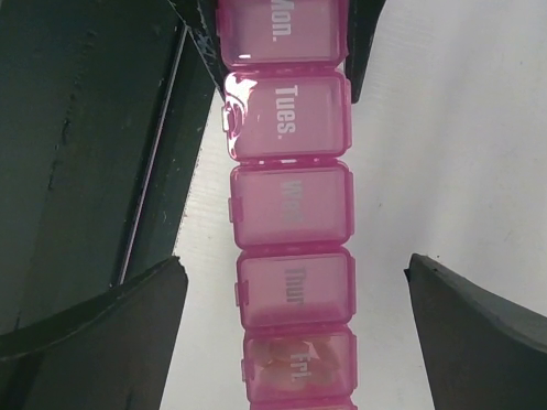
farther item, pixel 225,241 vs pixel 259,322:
pixel 225,241
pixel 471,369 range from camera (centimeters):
9.4
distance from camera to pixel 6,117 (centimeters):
32.2
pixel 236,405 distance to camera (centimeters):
31.0
